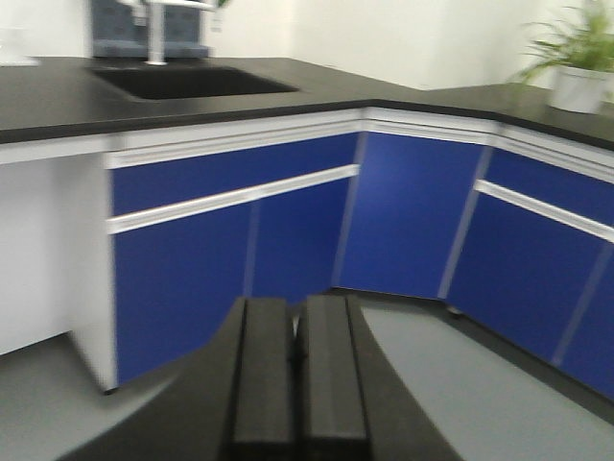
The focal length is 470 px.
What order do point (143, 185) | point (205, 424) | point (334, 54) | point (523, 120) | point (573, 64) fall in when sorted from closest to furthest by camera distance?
point (205, 424) → point (143, 185) → point (523, 120) → point (573, 64) → point (334, 54)

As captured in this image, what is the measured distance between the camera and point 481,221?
5.048ft

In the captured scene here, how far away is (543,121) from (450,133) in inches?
9.89

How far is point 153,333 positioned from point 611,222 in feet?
4.036

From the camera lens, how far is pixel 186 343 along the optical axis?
1.293 meters

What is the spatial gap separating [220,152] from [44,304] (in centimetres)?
65.4

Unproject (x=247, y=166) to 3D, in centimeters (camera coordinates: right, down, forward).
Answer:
(-12.2, -11.0, 120.0)

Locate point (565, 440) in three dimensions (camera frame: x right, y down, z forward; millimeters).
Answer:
(744, 634, 1310)

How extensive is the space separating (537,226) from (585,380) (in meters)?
0.467

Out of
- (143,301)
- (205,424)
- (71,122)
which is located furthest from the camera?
(143,301)

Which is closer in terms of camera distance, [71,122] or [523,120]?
[71,122]

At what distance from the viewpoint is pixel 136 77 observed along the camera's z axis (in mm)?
1305

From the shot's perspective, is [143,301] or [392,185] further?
[392,185]

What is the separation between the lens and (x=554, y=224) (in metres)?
1.372

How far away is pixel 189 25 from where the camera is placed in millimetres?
1519

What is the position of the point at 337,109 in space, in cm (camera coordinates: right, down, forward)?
(11.7, -27.9, 132.3)

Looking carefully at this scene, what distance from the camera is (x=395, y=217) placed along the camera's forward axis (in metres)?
1.583

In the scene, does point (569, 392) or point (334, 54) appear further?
point (334, 54)

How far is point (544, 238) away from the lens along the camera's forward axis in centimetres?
140.1

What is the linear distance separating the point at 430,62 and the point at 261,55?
26.16 inches

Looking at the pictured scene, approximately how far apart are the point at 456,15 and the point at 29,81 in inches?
49.17

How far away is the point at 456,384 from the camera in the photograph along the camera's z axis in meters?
1.455

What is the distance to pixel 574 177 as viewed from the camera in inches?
51.62
